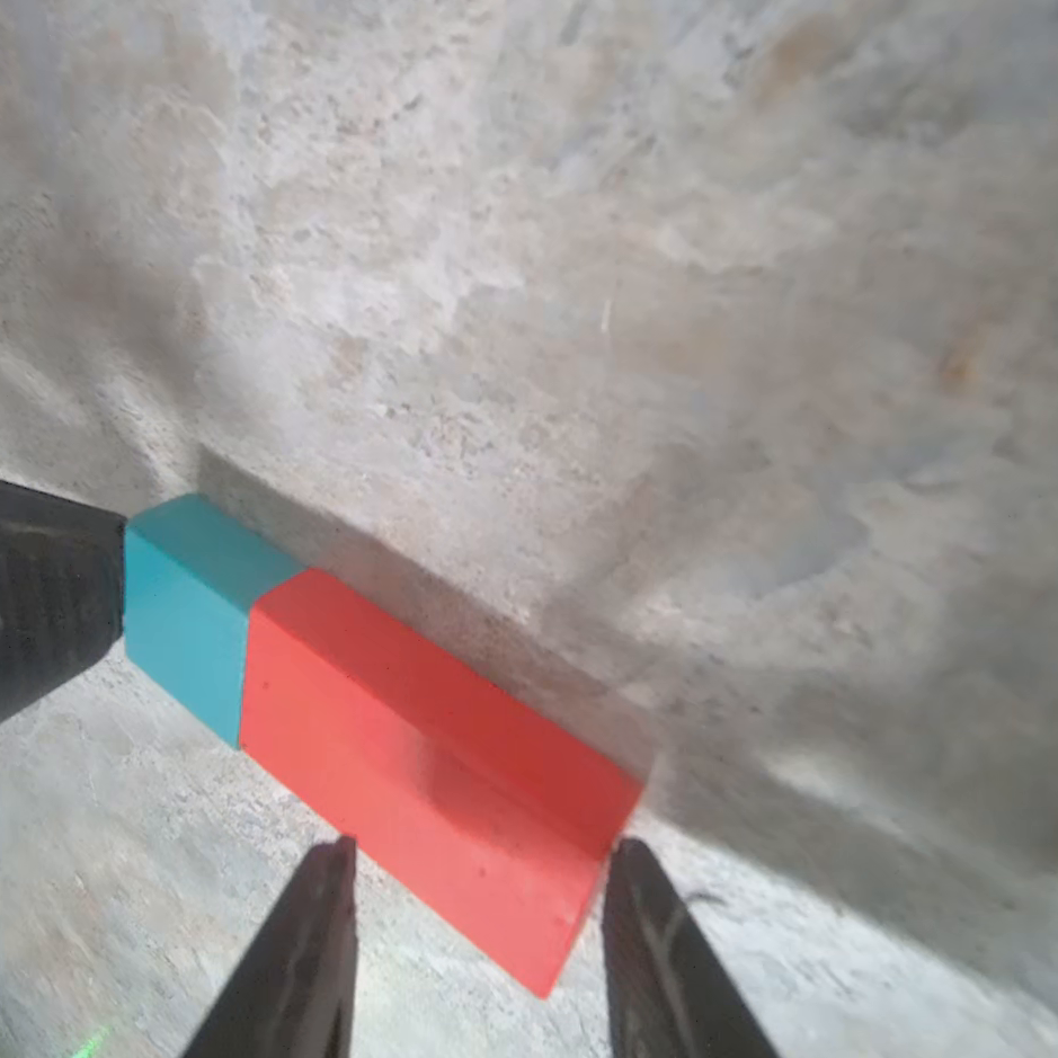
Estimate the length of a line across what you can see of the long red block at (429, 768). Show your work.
Real span: about 6.0 cm
Edges: (249, 632), (593, 893)
Span in pixels = sqrt((593 - 249)^2 + (893 - 632)^2) = 432 px
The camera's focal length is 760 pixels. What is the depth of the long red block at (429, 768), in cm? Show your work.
Depth = focal length * real span / span in pixels = 760 * 6.0 / 432 = 10.6 cm
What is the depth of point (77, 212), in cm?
14.5
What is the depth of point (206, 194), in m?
0.124
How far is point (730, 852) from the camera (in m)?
0.102
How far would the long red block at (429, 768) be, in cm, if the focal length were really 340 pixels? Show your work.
Depth = focal length * real span / span in pixels = 340 * 6.0 / 432 = 4.7 cm
